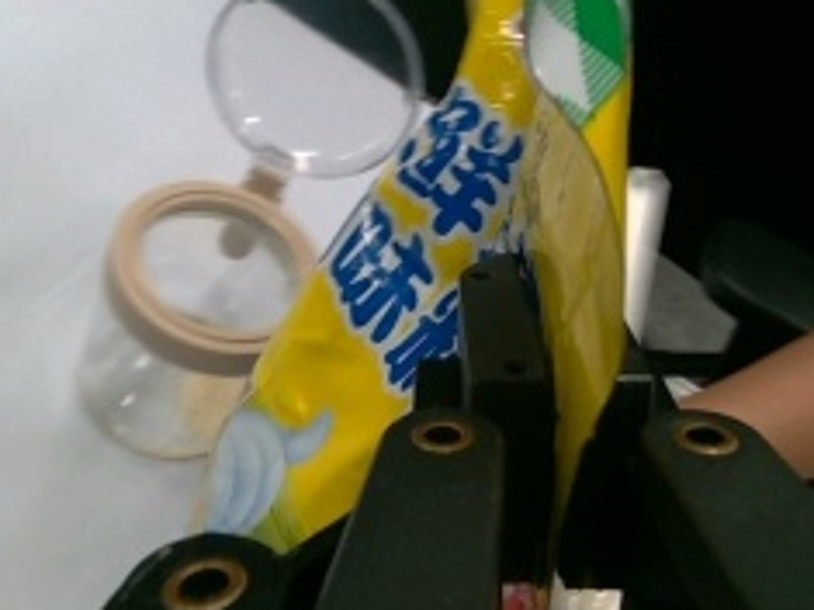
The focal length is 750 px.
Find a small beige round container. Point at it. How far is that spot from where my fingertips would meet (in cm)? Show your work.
Where the fingertips would meet: pixel (517, 322), depth ≈ 11.2 cm
Small beige round container: pixel (209, 265), depth ≈ 32.9 cm
Ahead = object depth − fingertip depth = 32.9 − 11.2 = 21.7 cm
Right of the fingertips ≈ -11.5 cm
Down from the fingertips ≈ -2.1 cm
Total distance = √(ahead² + right² + down²) = √(21.7² + (-11.5)² + (-2.1)²) = 24.6 cm
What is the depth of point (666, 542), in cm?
6.8
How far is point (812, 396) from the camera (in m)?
0.37
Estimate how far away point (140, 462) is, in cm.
31.6
